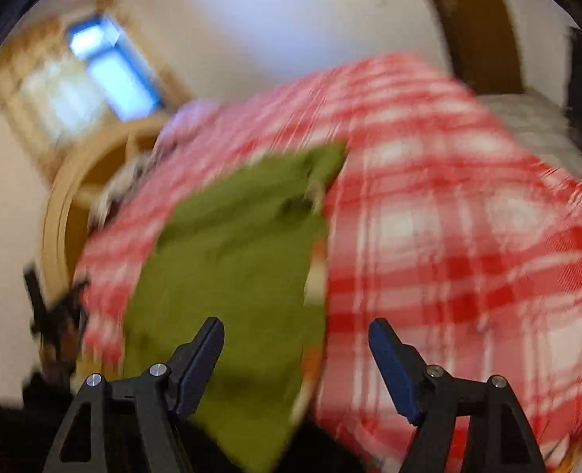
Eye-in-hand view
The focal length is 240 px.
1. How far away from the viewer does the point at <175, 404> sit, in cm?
Around 5.7 centimeters
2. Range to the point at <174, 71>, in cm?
Around 174.6 centimeters
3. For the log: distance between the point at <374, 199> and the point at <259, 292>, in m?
Around 0.195 meters
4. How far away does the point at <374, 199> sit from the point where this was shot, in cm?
Around 31.3 centimeters
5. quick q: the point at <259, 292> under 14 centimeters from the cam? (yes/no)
No
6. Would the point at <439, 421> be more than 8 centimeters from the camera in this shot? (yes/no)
No
